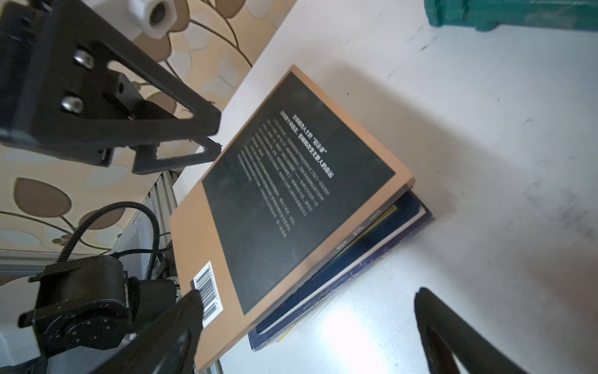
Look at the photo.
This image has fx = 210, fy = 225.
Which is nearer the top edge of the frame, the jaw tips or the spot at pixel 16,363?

the jaw tips

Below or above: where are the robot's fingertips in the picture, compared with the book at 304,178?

below

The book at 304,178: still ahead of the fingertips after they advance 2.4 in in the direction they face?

yes

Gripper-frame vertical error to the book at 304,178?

up 0.9 in

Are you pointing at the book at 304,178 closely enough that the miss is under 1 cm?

no

